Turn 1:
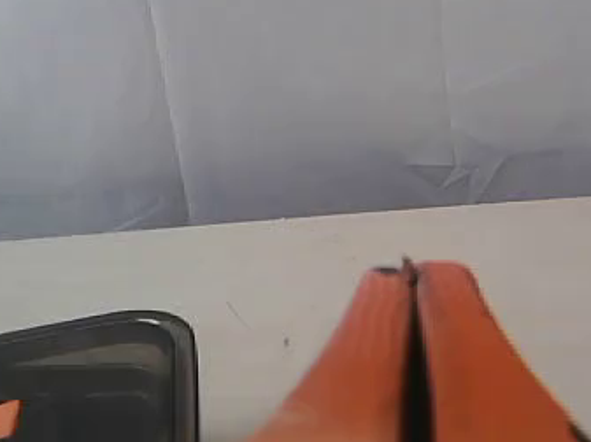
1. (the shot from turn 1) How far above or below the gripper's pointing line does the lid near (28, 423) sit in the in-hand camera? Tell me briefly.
It's 194 mm down.
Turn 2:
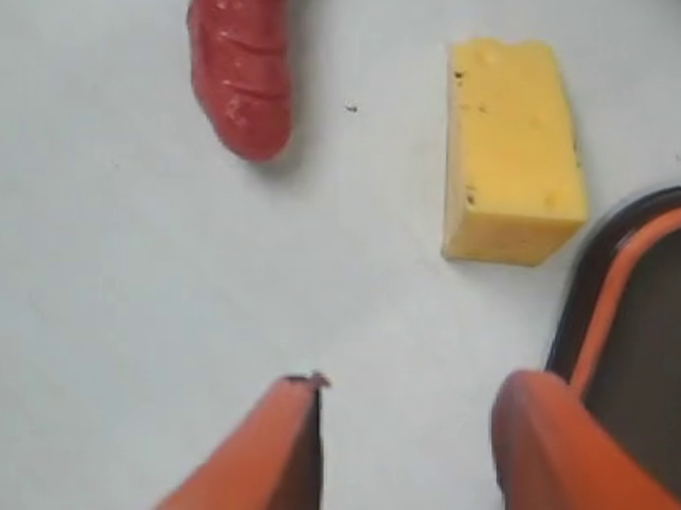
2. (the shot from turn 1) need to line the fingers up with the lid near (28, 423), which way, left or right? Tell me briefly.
Pretty sure it's left.
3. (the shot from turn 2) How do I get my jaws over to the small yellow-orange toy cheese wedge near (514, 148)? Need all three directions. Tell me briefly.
Roughly 28 mm right, 8 mm up and 124 mm forward.
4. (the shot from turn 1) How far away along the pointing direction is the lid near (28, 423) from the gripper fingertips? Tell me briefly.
About 208 mm along the axis.
